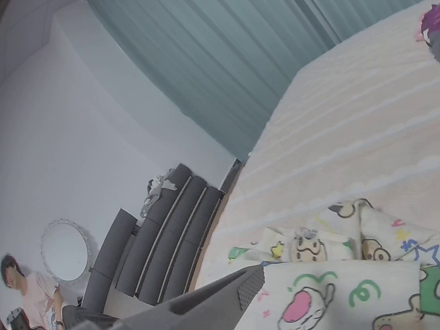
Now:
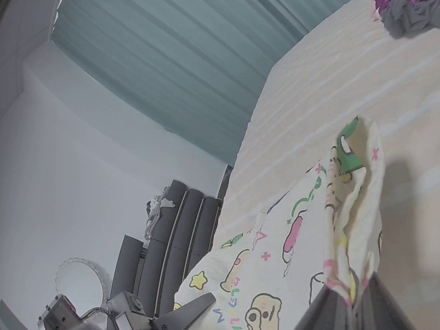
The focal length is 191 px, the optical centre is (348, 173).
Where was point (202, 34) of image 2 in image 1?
[234, 25]
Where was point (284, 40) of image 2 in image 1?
[314, 45]
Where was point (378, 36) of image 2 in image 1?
[421, 58]
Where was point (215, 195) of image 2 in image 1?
[218, 186]
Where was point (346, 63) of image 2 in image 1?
[385, 80]
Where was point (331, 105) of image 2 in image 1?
[367, 122]
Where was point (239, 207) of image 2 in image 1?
[246, 211]
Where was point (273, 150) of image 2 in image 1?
[293, 157]
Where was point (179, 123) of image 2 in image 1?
[196, 108]
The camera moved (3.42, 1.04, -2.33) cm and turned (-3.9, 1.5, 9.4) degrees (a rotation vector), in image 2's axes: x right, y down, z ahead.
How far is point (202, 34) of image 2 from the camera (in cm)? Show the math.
In image 1: (234, 25)
Lens distortion: too large to triangulate
Estimated depth: about 100.2 cm
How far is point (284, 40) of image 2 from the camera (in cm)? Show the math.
In image 1: (314, 45)
Lens distortion: too large to triangulate
Estimated depth: about 121.0 cm
